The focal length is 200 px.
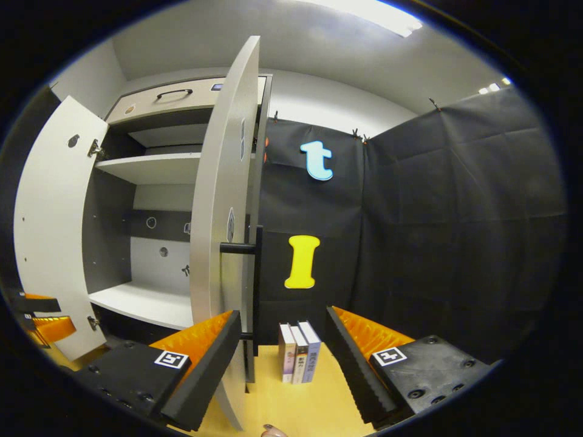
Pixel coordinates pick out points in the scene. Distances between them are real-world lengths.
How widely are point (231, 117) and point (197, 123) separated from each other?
1.531 feet

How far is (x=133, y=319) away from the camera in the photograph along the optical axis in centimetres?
52.4

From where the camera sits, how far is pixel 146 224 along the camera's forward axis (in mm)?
569

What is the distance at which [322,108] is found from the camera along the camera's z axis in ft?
4.135

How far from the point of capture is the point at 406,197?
870mm

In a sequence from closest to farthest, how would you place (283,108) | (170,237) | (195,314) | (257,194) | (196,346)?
(196,346) → (195,314) → (257,194) → (170,237) → (283,108)

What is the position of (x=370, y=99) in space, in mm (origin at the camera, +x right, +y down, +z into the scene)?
(804, -1329, 1455)

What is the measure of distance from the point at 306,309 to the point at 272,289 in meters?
0.254

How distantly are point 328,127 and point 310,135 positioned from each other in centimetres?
21.0

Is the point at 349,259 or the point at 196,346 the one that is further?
the point at 349,259

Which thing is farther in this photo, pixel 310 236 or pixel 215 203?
pixel 310 236

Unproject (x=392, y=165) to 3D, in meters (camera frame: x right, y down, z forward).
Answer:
(0.587, -0.344, 0.977)

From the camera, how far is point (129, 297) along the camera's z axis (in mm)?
400

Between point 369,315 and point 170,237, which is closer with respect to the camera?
point 170,237

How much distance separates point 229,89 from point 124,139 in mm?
639

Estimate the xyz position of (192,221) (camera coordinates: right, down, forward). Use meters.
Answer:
(-0.063, 0.002, 0.113)

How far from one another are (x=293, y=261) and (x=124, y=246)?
818mm

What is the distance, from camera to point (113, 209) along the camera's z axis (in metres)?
0.453

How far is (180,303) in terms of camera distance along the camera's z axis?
18.41 inches

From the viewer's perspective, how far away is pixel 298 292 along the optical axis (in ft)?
3.323

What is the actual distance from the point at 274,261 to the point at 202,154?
3.052 feet

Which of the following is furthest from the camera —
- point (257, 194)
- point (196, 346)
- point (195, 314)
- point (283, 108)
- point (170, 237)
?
point (283, 108)

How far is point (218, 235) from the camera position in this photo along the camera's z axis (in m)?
0.139
